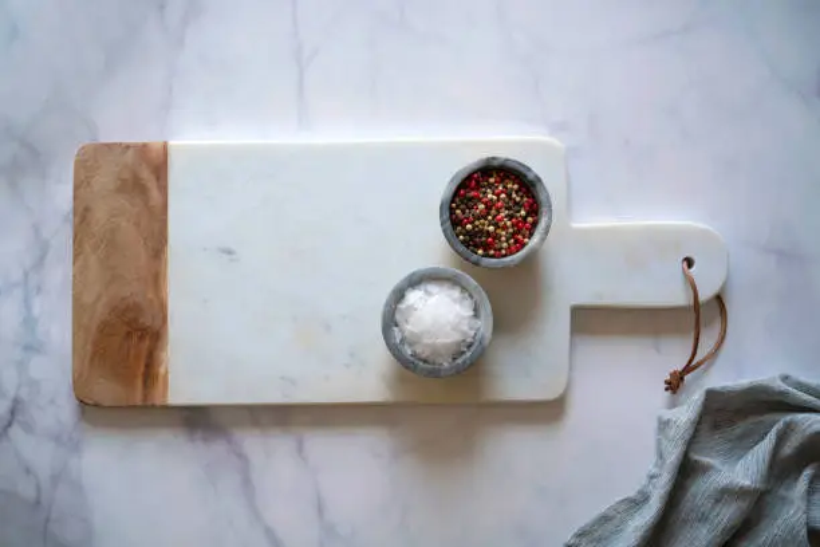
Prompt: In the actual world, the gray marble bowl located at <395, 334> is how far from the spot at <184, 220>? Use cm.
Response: 15.3

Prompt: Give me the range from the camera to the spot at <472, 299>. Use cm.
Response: 66.1

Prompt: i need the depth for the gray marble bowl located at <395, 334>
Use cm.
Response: 65.7

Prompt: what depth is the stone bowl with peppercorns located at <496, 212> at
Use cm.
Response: 66.4

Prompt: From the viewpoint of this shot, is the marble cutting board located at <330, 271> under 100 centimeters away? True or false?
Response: True

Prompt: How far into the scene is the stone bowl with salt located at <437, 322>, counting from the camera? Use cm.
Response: 64.7

